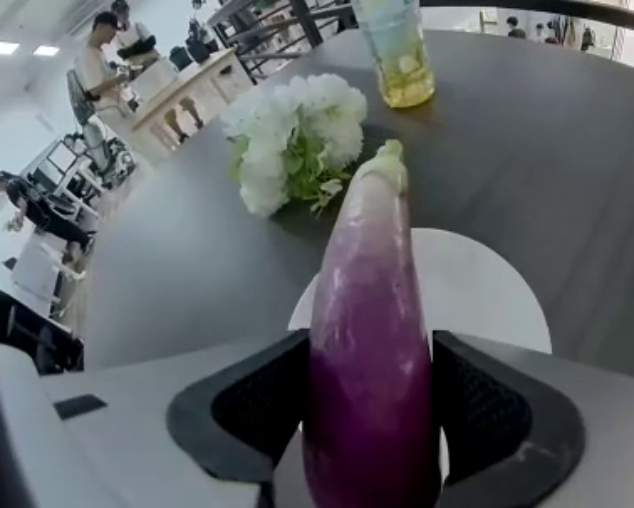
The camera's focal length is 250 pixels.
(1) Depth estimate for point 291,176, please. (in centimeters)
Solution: 23.0
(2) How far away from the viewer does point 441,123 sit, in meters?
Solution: 0.215
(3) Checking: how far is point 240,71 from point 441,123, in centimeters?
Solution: 187.8
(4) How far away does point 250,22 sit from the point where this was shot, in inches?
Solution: 71.0
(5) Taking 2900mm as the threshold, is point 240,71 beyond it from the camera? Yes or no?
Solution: No.
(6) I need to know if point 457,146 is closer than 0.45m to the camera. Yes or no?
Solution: Yes.
